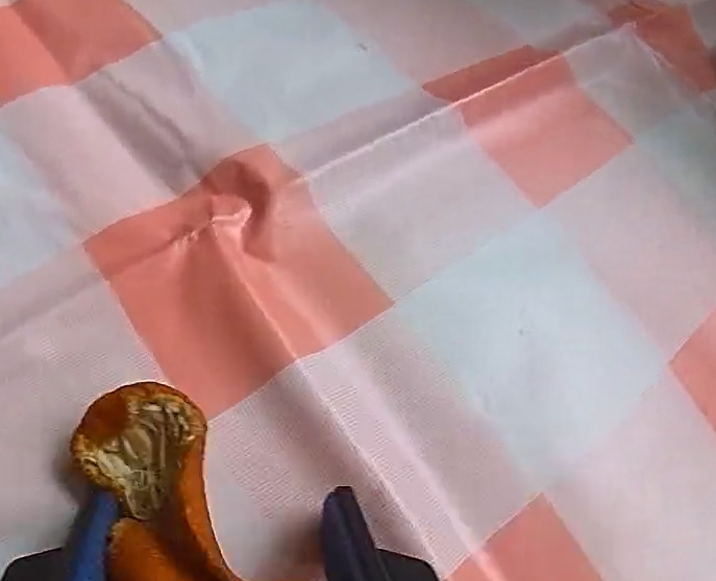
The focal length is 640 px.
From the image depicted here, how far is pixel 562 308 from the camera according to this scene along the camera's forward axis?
16.3cm

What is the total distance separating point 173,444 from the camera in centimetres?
11.6

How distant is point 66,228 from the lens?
14.5cm

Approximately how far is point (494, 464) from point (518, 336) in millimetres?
33

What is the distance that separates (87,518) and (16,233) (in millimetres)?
78

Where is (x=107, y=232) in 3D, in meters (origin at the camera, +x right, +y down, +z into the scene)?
(-0.060, -0.015, 0.147)

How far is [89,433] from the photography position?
0.115 meters

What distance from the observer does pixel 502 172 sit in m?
0.182

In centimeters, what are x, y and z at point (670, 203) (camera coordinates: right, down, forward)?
(10.4, -3.0, 19.3)

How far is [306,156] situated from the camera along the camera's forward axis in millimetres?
169

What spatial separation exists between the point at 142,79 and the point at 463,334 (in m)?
0.115

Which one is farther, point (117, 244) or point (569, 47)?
point (569, 47)

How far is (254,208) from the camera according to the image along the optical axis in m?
0.157

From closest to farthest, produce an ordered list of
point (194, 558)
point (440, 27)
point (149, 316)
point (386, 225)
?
point (194, 558) < point (149, 316) < point (386, 225) < point (440, 27)

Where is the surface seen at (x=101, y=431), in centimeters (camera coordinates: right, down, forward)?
(-4.9, 2.7, 11.6)

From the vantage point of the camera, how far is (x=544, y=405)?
148 mm

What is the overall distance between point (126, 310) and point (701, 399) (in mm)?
153

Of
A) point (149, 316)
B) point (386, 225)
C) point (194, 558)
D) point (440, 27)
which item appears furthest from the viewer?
point (440, 27)

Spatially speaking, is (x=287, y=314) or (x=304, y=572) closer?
(x=304, y=572)

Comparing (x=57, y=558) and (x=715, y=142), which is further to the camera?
(x=715, y=142)

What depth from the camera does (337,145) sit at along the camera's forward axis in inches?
6.82

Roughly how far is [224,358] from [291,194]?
48 mm

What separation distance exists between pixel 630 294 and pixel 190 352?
120 millimetres
